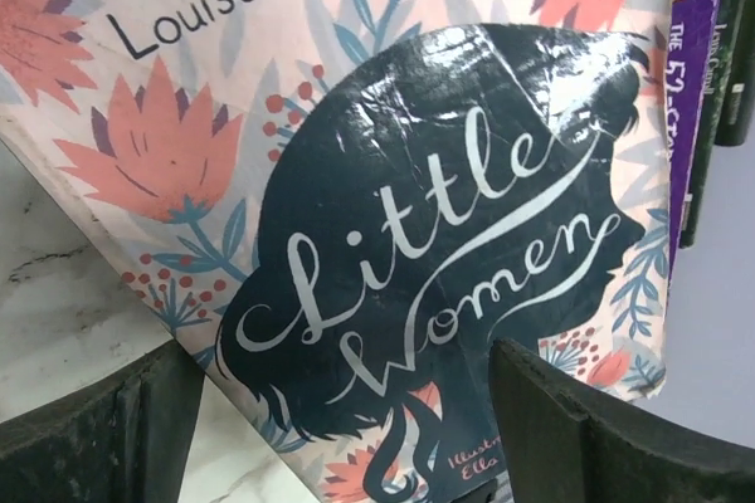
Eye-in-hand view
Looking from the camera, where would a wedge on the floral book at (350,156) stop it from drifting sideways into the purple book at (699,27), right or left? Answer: right
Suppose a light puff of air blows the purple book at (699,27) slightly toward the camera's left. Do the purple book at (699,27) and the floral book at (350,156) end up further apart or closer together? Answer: closer together
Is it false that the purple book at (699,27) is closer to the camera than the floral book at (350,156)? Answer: yes
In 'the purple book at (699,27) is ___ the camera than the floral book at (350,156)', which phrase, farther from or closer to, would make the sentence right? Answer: farther from
